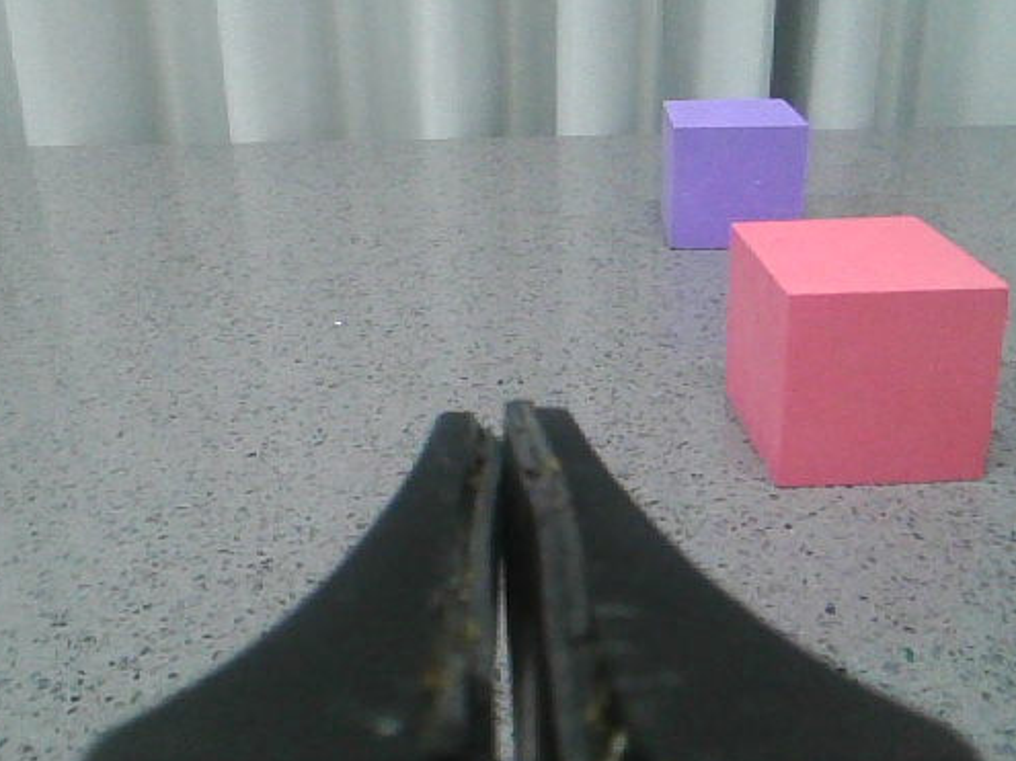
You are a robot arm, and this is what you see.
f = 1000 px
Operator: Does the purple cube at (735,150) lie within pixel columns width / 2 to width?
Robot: yes
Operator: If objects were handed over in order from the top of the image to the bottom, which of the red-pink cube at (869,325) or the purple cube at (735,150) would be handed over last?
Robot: the red-pink cube
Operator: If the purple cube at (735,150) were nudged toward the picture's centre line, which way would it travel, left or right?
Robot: left
